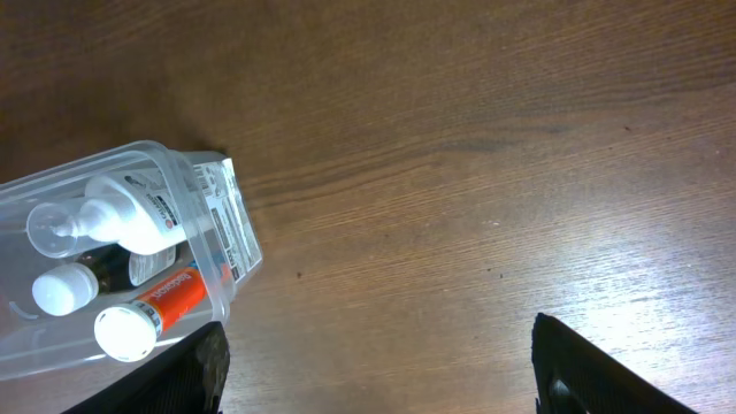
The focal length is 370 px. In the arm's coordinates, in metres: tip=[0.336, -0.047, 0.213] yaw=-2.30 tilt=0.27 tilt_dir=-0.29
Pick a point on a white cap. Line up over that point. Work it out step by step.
White cap: at (64, 289)
Spot straight below the gripper: (397, 199)
Offset right in the image: about -0.202 m
Offset up in the image: about -0.045 m
Image right, in the arm's axes = (cos(yaw), sin(yaw)) = (cos(-2.30), sin(-2.30)) = (-0.666, -0.746)
Image up, in the arm's axes = (-sin(yaw), cos(yaw)) = (0.746, -0.666)
Move = offset right * image right + offset up * image up = -0.202 * (-0.666, -0.746) + (-0.045) * (0.746, -0.666) = (0.101, 0.181) m
Goal = tip + move = (0.336, -0.047) + (0.101, 0.181) = (0.437, 0.134) m
Distance to move = sqrt(0.101^2 + 0.181^2) = 0.207 m
Lined up already (within 0.02 m)? 0.207 >= 0.02, so no
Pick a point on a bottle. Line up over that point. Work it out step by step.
Bottle: at (108, 270)
Spot straight below the gripper: (397, 199)
Offset right in the image: about -0.200 m
Offset up in the image: about -0.045 m
Image right, in the arm's axes = (cos(yaw), sin(yaw)) = (cos(-2.30), sin(-2.30)) = (-0.666, -0.746)
Image up, in the arm's axes = (-sin(yaw), cos(yaw)) = (0.746, -0.666)
Move = offset right * image right + offset up * image up = -0.200 * (-0.666, -0.746) + (-0.045) * (0.746, -0.666) = (0.100, 0.179) m
Goal = tip + move = (0.336, -0.047) + (0.100, 0.179) = (0.436, 0.132) m
Distance to move = sqrt(0.100^2 + 0.179^2) = 0.205 m
Lined up already (within 0.02 m)? 0.205 >= 0.02, so no
